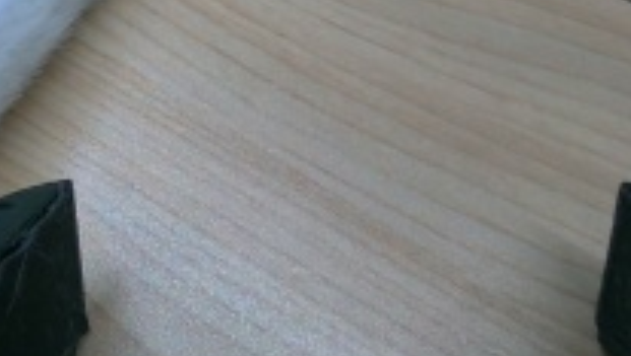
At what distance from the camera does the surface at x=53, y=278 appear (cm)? In camera coordinates, the surface at x=53, y=278 has a depth of 8 cm.
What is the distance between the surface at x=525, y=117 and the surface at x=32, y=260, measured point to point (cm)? Measured point to point, the surface at x=525, y=117 and the surface at x=32, y=260 are 9 cm apart.
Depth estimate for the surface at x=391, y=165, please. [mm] The estimated depth of the surface at x=391, y=165 from the camera is 116 mm.
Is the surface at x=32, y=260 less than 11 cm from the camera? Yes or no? yes
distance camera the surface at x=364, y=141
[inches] The surface at x=364, y=141 has a depth from the camera of 5 in.
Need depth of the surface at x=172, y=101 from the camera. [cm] The surface at x=172, y=101 sits 12 cm from the camera.
